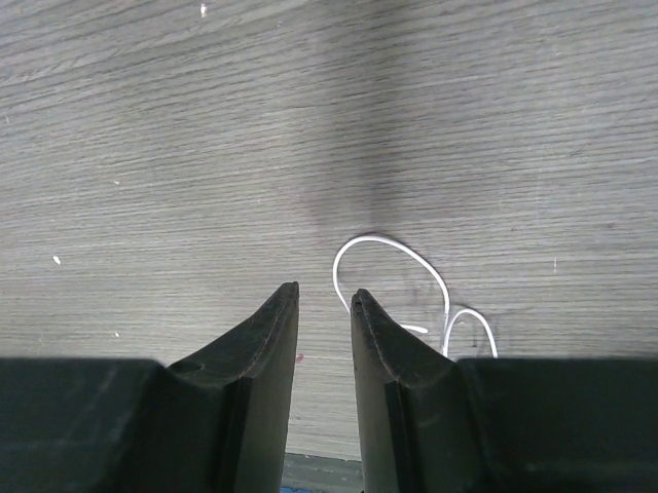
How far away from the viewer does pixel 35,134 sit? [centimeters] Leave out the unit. 17.9
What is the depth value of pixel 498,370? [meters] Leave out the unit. 0.034
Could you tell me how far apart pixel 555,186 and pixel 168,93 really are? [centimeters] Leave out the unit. 14.8
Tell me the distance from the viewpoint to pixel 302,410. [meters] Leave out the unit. 0.265
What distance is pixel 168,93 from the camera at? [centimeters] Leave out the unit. 15.4
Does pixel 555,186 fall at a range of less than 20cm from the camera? yes
